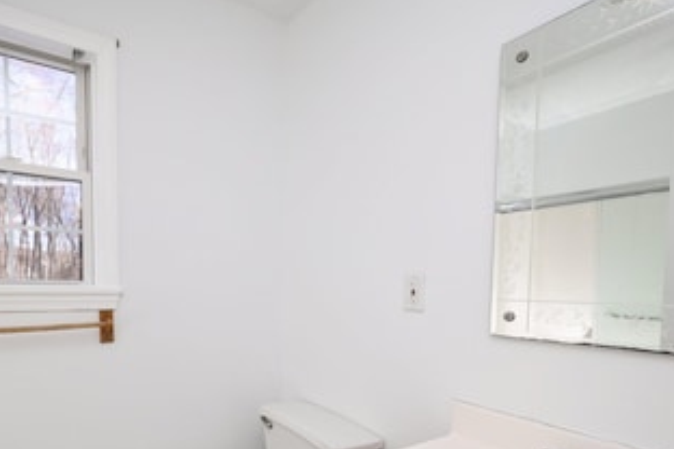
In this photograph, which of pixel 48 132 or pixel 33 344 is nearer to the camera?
pixel 33 344

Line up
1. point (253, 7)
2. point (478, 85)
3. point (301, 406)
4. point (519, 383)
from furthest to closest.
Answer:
point (253, 7) > point (301, 406) > point (478, 85) > point (519, 383)

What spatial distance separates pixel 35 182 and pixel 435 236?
1399 millimetres

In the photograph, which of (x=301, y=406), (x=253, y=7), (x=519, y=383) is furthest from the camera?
(x=253, y=7)

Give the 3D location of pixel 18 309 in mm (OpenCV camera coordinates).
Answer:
(-1078, 287, 1234)

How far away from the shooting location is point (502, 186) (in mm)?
1222

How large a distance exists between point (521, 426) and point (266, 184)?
1355 millimetres

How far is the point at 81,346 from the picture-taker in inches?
53.2

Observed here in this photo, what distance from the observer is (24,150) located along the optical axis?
1.45 metres

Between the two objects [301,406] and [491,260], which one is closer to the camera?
[491,260]

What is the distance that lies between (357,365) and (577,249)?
0.78 metres

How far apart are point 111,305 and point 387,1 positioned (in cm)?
141

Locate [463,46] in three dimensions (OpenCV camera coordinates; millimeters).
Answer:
(316, -455, 1389)

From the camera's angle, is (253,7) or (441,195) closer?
(441,195)

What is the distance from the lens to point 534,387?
1.08 metres

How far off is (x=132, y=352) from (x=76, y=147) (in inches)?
31.7

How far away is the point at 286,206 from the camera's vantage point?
1955 millimetres

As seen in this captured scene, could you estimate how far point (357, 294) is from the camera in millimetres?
1558

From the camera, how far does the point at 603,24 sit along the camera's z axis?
1.15 meters

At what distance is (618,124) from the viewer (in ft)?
3.55

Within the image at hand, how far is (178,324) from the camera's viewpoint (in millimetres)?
1588

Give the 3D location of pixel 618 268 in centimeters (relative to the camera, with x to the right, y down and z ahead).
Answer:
(58, 12, 102)

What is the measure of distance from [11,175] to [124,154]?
39cm
